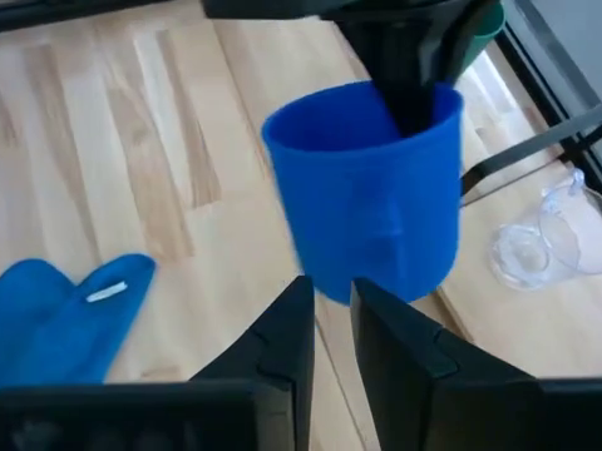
[request] Poking the dark green cup at <496, 20> so it moves away from the image's vertical centre line: left or right side? Return JSON.
[reply] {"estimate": "left"}
[request] In a copy of this image mirrored left-to-right, is the blue mug at <368, 182> to the left or right of the dark green cup at <496, 20>? Return JSON.
[reply] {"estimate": "right"}
[request] Suppose scene points in front of the lens get negative z values. Which object's z is the minimum of the two, the dark green cup at <496, 20> or the blue mug at <368, 182>? Return JSON.
[reply] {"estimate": "the dark green cup"}
